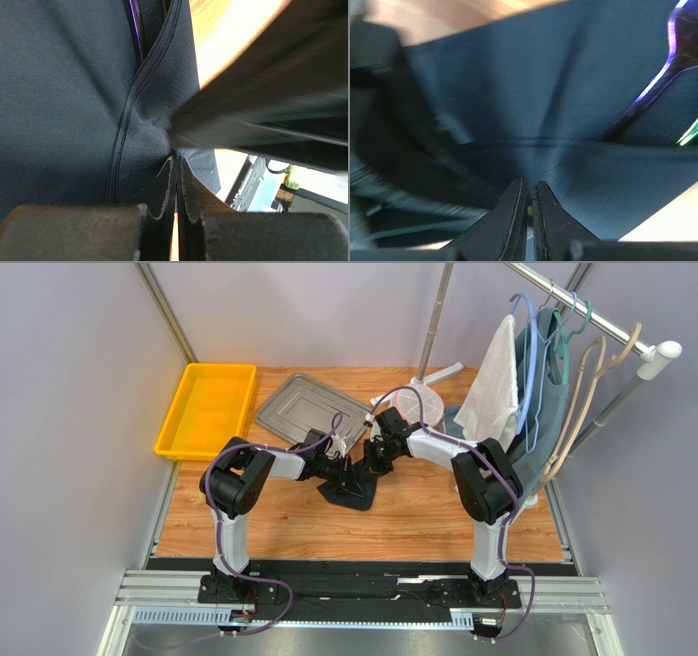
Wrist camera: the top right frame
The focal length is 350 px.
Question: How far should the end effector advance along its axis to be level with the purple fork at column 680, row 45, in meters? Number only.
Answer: 0.013

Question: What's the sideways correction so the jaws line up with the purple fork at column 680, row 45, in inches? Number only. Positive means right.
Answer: 1.9

